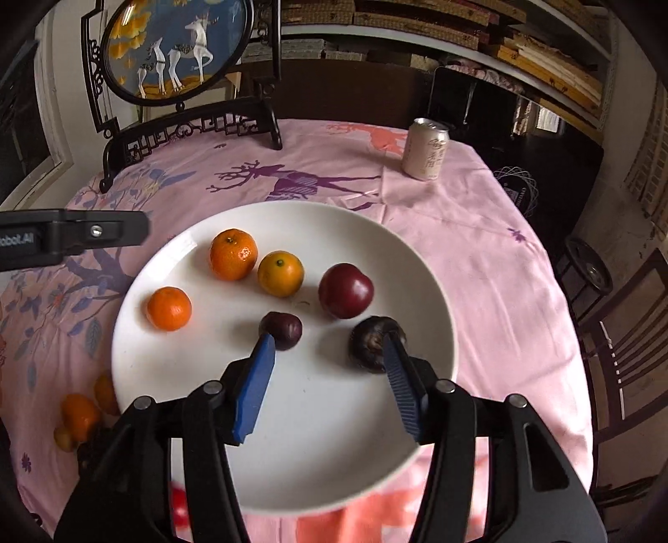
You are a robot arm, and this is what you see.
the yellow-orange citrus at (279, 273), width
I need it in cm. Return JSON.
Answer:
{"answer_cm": 3.6}
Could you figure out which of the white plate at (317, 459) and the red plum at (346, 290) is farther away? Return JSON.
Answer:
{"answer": "red plum"}
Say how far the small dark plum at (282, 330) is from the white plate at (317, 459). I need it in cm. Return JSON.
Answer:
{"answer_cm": 8.9}
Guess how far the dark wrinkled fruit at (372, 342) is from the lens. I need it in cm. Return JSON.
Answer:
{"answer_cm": 16.2}
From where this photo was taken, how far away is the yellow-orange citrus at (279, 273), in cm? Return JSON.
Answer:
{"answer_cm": 18.4}
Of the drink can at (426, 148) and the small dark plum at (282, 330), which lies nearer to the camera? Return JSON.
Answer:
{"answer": "small dark plum"}
